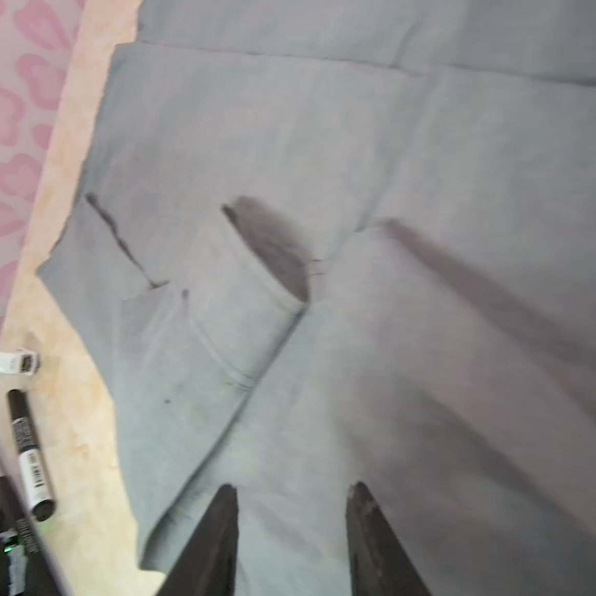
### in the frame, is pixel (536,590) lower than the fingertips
Yes.

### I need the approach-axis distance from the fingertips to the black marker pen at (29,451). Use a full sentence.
Measured along the approach axis, the fingertips are short of the black marker pen at (29,451) by 177 millimeters.

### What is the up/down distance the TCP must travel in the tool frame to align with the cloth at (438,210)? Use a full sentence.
In the eye-in-hand camera, the up/down gap between the gripper's aim and the cloth at (438,210) is 58 millimeters up.

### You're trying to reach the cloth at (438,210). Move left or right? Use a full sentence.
Aligning the TCP with the cloth at (438,210) requires a shift to the right.

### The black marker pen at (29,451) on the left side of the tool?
yes

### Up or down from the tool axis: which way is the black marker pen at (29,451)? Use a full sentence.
In the gripper frame, pointing straight at the black marker pen at (29,451) requires the gripper to move down.

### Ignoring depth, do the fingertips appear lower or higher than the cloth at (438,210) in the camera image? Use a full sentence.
In the camera image, the fingertips appear lower than the cloth at (438,210).

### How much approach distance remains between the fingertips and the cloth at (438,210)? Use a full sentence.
In the pointing direction, the distance still to close between the jaws and the cloth at (438,210) is 75 millimeters.

